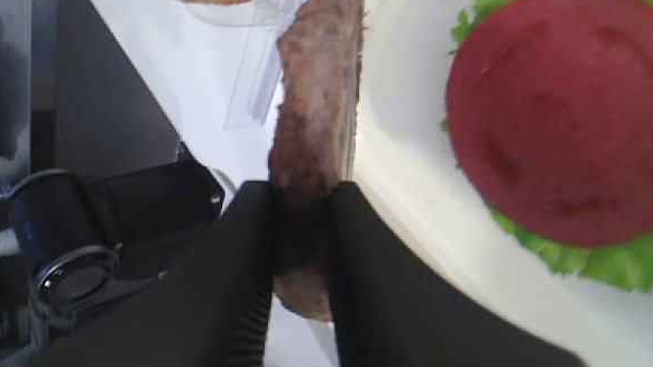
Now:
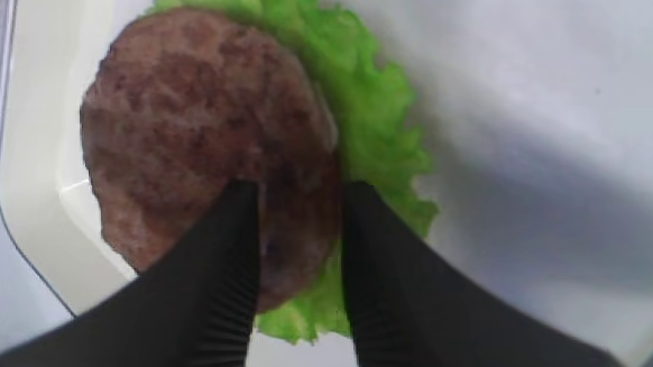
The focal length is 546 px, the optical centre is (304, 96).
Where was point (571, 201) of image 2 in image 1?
out of view
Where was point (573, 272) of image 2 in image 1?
out of view
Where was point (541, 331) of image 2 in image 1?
on the gripper
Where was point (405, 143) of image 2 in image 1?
out of view
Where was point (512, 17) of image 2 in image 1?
out of view
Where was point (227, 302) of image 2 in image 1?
on the gripper
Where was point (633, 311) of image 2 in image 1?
out of view
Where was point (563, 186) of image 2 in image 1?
out of view
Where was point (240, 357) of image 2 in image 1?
on the gripper
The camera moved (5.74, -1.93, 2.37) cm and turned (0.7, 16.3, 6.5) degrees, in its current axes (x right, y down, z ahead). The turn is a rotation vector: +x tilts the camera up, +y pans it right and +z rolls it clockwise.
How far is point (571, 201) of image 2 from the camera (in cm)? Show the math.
Match in image 1: out of view, so can't triangulate
Depth by eye ~ 13.5 cm
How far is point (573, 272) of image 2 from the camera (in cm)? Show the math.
Match in image 1: out of view, so can't triangulate
Depth by eye ~ 13.8 cm
